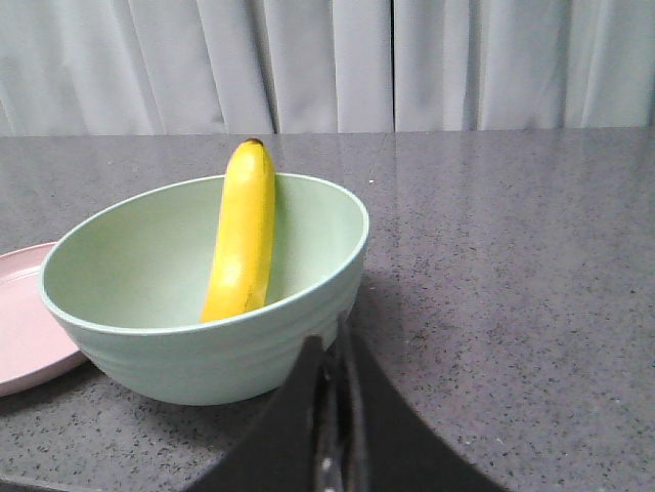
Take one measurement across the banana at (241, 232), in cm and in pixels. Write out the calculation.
Physical size ≈ 4.0 cm
Endpoints: (218, 228), (273, 238)
Apparent size = √((273 − 218)² + (238 − 228)²) = 56 px
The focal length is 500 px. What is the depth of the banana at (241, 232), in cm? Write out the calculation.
Depth = focal length × physical size ÷ apparent size = 500 × 4.0 ÷ 56 = 35.7 cm
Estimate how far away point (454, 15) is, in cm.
69.0
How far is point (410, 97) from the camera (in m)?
0.760
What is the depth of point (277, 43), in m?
0.763
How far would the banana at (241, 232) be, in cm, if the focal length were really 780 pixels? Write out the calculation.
Depth = focal length × physical size ÷ apparent size = 780 × 4.0 ÷ 56 = 55.7 cm
